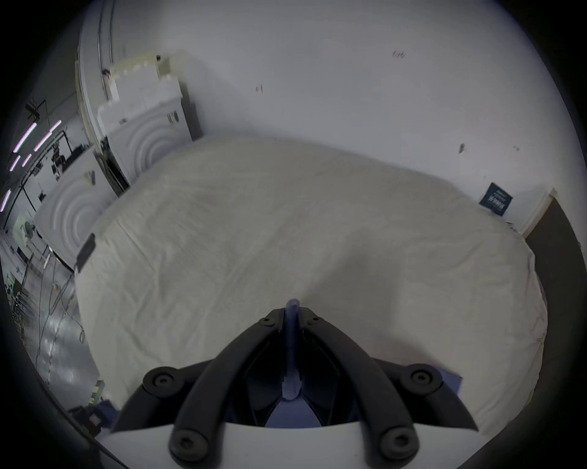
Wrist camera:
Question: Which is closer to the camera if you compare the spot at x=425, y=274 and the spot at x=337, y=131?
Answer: The spot at x=425, y=274.

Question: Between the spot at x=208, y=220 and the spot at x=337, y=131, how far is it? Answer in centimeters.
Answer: 66.1 centimeters.

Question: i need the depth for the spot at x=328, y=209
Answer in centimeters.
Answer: 43.0 centimeters.

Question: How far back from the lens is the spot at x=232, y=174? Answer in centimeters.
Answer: 56.1 centimeters.

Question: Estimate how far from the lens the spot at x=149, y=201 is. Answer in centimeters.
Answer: 51.4 centimeters.

